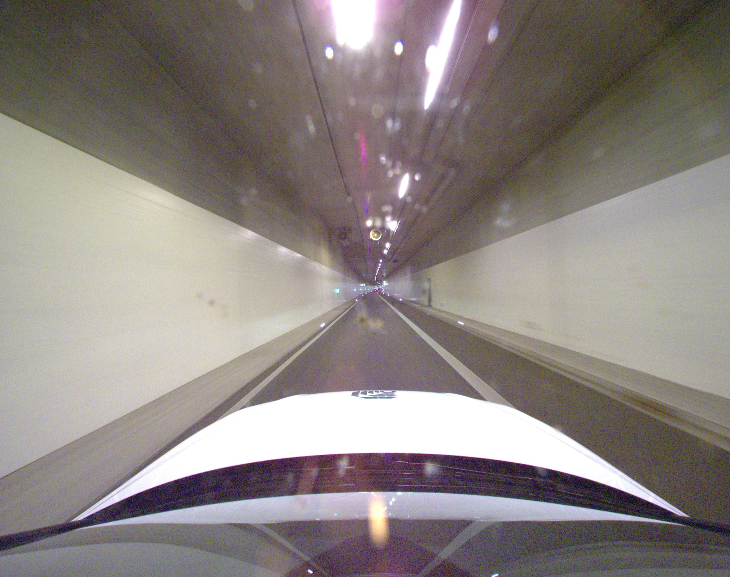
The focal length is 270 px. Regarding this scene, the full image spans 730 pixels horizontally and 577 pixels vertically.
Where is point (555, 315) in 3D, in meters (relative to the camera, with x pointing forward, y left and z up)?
(6.71, -4.56, -0.70)

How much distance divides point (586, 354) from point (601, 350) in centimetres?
42

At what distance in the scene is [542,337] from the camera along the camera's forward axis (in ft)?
23.8

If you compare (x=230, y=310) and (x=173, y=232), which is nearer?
(x=173, y=232)

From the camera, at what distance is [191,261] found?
4701 millimetres

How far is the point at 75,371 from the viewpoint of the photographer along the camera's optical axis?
2803 mm

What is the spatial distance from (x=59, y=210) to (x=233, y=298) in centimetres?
349

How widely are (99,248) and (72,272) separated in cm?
41

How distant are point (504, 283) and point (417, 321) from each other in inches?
174

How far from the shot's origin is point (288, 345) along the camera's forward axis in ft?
24.8

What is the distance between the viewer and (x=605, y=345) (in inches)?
208

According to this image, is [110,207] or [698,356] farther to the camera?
[698,356]

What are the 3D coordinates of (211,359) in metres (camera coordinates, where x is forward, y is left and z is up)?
(5.16, 3.00, -1.36)

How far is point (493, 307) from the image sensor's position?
33.1 ft

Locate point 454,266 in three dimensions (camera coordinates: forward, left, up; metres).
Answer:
(14.86, -4.57, 1.10)

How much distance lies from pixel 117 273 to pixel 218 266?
2.20 m

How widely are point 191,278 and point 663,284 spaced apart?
7.57 meters

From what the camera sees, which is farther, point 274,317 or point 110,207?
point 274,317

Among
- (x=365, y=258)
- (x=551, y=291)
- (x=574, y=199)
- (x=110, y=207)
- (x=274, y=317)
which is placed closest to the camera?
(x=110, y=207)

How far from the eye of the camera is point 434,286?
64.5 feet

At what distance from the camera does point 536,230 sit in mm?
7300

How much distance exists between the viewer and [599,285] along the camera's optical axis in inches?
211

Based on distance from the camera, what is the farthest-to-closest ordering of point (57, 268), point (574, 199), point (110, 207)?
point (574, 199) → point (110, 207) → point (57, 268)
